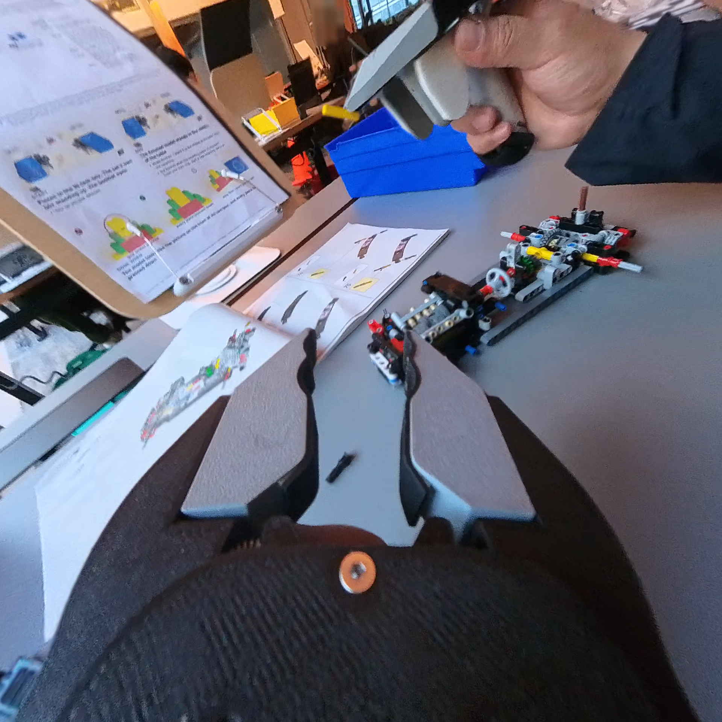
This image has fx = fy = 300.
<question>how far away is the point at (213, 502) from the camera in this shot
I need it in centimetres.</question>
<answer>6.4 centimeters.</answer>
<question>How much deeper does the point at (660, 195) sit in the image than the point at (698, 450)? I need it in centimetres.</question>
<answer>14.9 centimeters.</answer>
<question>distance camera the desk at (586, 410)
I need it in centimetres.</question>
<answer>19.2 centimeters.</answer>
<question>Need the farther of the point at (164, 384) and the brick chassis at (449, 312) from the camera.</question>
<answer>The point at (164, 384).</answer>
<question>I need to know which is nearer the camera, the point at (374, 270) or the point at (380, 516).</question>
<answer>The point at (380, 516).</answer>
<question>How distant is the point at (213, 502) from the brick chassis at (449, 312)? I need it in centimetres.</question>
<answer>22.7 centimeters.</answer>
